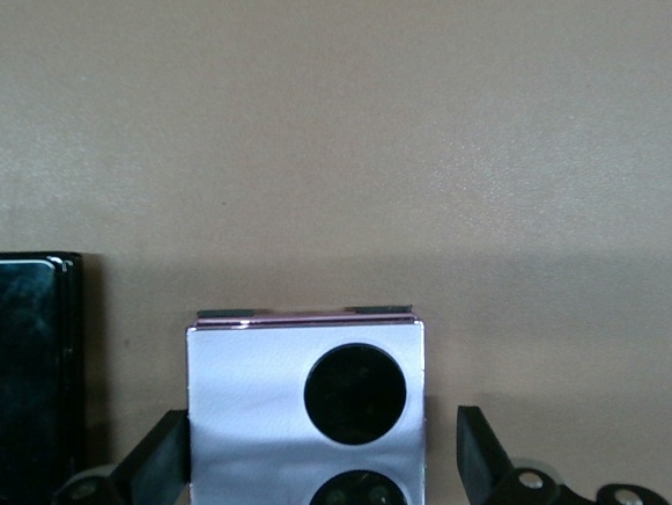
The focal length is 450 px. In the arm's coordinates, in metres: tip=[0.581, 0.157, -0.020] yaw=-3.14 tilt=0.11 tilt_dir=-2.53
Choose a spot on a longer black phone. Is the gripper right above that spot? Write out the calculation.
Longer black phone: at (27, 382)
Spot straight below the gripper: (327, 416)
Offset right in the picture ≈ -0.092 m
Offset up in the picture ≈ 0.024 m
Picture right, in the arm's axes = (cos(yaw), sin(yaw)) = (cos(-3.14), sin(-3.14)) = (-1.000, -0.002)
Picture up, in the arm's axes = (-sin(yaw), cos(yaw)) = (0.002, -1.000)
Move = offset right * picture right + offset up * picture up = -0.092 * (-1.000, -0.002) + 0.024 * (0.002, -1.000) = (0.092, -0.024) m
Target = tip + move = (0.581, 0.157) + (0.092, -0.024) = (0.673, 0.133) m
Distance to move = sqrt(0.092^2 + (-0.024)^2) = 0.095 m
Lined up (within 0.02 m)? 0.095 >= 0.02, so no
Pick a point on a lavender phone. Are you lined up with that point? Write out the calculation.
Lavender phone: at (305, 410)
Spot straight below the gripper: (327, 416)
Offset right in the picture ≈ -0.007 m
Offset up in the picture ≈ 0.014 m
Picture right, in the arm's axes = (cos(yaw), sin(yaw)) = (cos(-3.14), sin(-3.14)) = (-1.000, -0.002)
Picture up, in the arm's axes = (-sin(yaw), cos(yaw)) = (0.002, -1.000)
Move = offset right * picture right + offset up * picture up = -0.007 * (-1.000, -0.002) + 0.014 * (0.002, -1.000) = (0.007, -0.014) m
Target = tip + move = (0.581, 0.157) + (0.007, -0.014) = (0.588, 0.143) m
Distance to move = sqrt(0.007^2 + (-0.014)^2) = 0.016 m
Lined up (within 0.02 m)? 0.016 < 0.02, so yes
